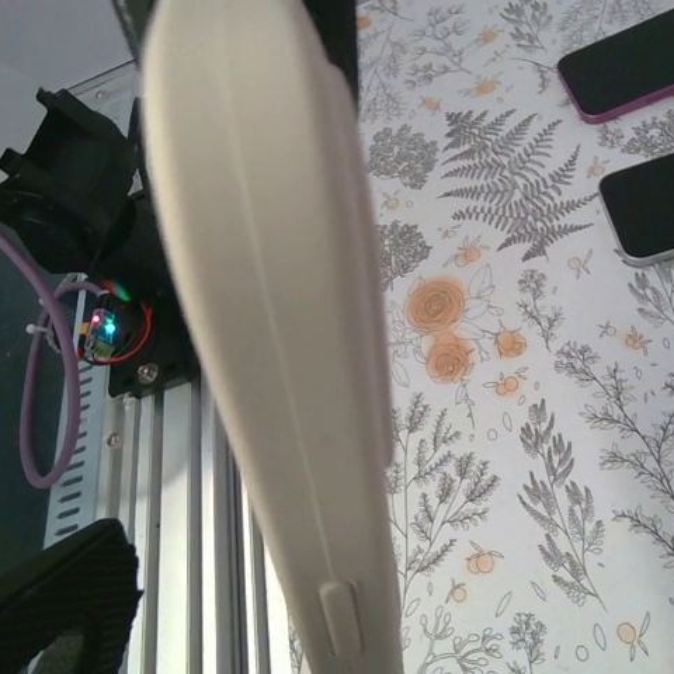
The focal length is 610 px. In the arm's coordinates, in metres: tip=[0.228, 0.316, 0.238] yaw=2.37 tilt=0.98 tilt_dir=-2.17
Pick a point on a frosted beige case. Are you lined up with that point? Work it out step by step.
Frosted beige case: at (259, 181)
Where the gripper would land if it went straight down: (428, 556)
Error right in the picture ≈ 0.010 m, after correcting for the viewing angle (in raw pixels, the point is left of the landing spot)
Error up in the picture ≈ 0.007 m
Picture right, in the arm's axes = (cos(yaw), sin(yaw)) = (cos(2.37), sin(2.37)) = (-0.717, 0.697)
Picture up, in the arm's axes = (-sin(yaw), cos(yaw)) = (-0.697, -0.717)
Move = error right · picture right + error up · picture up = 0.010 · (-0.717, 0.697) + 0.007 · (-0.697, -0.717) = (-0.012, 0.002) m
Goal = tip + move = (0.228, 0.316) + (-0.012, 0.002) = (0.216, 0.318) m
Distance to move = √((-0.012)² + 0.002²) = 0.012 m
Lined up (within 0.02 m)? 0.012 < 0.02, so yes
